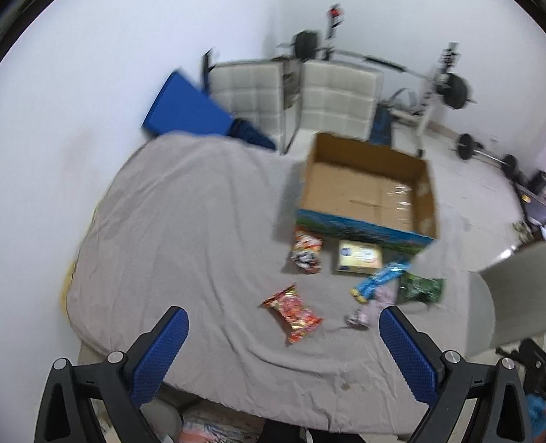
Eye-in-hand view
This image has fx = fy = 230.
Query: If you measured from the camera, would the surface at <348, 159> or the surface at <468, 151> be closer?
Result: The surface at <348, 159>
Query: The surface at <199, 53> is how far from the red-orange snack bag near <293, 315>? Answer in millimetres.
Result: 1115 mm
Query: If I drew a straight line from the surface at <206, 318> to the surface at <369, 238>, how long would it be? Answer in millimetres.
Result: 414 mm
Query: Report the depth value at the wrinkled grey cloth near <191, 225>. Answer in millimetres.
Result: 594 mm
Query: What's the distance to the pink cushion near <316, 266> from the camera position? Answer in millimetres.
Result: Not found
